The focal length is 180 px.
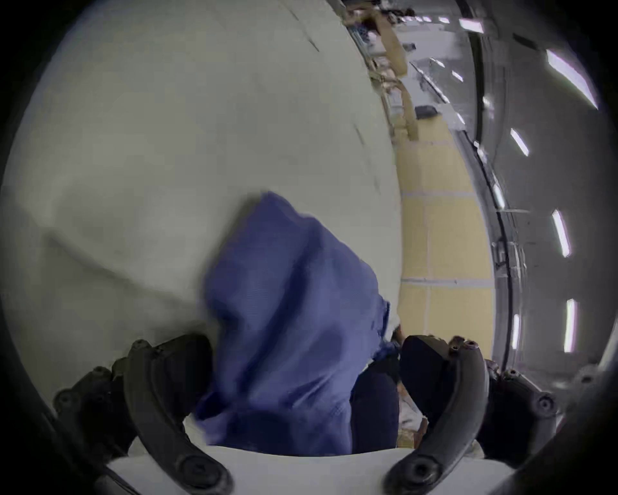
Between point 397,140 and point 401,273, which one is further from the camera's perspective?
point 397,140

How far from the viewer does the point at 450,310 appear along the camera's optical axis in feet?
3.90

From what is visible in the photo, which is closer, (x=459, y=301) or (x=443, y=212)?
(x=459, y=301)

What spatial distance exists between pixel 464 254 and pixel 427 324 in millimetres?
723

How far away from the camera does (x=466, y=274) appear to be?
47.95 inches

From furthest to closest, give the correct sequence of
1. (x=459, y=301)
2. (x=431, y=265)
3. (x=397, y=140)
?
(x=397, y=140) → (x=431, y=265) → (x=459, y=301)

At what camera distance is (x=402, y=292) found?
4.739 feet

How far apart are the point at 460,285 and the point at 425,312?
39.7 cm

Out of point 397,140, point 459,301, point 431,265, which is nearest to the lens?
point 459,301

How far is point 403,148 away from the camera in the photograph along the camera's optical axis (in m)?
2.05

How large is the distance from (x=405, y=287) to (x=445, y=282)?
0.38 m

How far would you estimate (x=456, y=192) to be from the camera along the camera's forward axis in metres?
1.52

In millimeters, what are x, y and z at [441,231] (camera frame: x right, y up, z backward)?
(1280, 161, -1471)

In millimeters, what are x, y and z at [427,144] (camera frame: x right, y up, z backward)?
(1626, 1419, -1901)

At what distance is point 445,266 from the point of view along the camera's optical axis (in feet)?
4.40

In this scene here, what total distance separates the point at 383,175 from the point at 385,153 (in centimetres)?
14.7

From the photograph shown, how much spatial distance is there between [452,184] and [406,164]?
0.63 m

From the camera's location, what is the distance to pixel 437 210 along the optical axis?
156.1cm

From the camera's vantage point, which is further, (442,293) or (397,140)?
(397,140)

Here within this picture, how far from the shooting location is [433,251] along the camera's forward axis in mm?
1446

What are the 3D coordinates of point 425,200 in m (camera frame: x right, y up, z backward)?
(1.242, 0.512, -1.663)

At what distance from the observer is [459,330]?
1076mm
